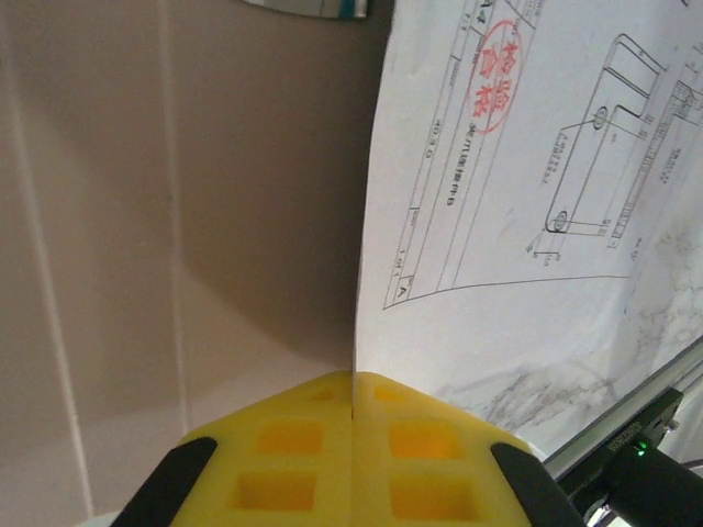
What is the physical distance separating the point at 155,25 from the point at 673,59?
181 millimetres

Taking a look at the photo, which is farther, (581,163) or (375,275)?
(581,163)

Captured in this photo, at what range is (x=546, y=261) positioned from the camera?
6.45 inches

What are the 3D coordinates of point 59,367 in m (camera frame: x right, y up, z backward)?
(-0.053, -0.019, -0.078)

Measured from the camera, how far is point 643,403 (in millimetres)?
349

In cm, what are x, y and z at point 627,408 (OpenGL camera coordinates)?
(21.6, -11.5, -33.1)

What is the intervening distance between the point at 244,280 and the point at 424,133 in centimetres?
5.4

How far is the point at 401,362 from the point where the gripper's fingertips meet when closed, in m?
0.041

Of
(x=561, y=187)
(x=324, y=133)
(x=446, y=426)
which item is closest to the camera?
(x=446, y=426)

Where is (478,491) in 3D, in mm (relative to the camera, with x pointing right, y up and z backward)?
(16, -29, -54)

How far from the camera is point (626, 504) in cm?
32.4

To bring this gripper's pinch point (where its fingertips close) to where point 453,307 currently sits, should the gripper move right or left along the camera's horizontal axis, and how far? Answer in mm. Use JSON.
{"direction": "right", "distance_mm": 32}

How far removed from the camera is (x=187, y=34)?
69mm

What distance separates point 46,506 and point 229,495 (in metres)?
0.060

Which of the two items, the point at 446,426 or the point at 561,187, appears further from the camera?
the point at 561,187

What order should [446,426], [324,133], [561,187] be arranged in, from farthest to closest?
[561,187] > [324,133] > [446,426]

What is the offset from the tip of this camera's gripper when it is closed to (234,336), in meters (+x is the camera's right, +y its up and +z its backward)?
(-0.027, 0.013, -0.002)

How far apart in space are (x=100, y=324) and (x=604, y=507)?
411 mm

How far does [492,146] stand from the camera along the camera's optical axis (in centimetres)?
11.9

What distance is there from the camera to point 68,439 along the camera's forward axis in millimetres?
84

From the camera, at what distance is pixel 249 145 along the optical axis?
0.268ft

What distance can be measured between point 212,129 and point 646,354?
336 mm

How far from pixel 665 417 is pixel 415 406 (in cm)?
43.1

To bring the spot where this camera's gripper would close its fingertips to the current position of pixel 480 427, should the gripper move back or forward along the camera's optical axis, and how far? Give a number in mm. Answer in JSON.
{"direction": "back", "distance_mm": 28}

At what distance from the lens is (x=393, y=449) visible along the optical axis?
0.225 ft

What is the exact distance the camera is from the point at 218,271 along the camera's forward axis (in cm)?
8.8
